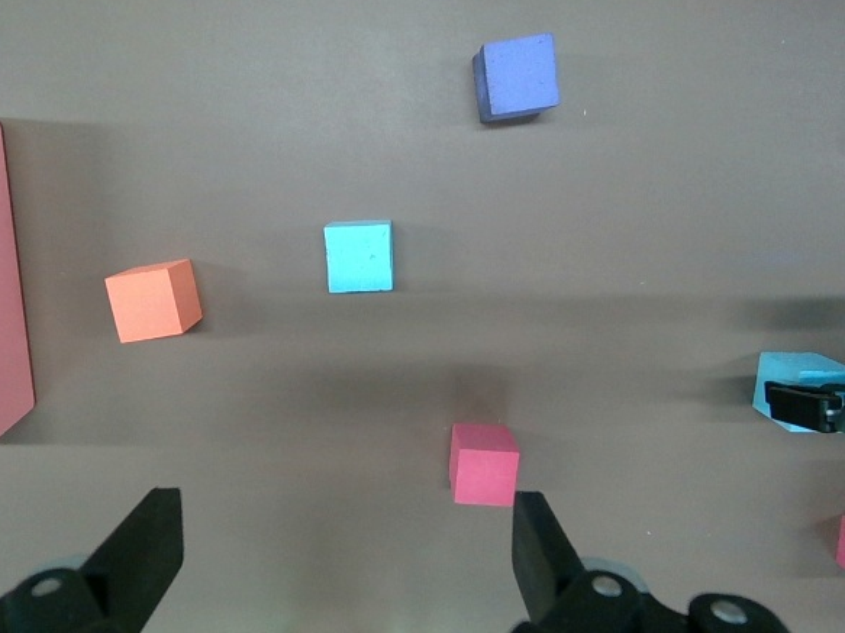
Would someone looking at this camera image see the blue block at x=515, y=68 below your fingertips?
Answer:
no
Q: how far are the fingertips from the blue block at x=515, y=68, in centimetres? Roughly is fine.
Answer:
~41 centimetres
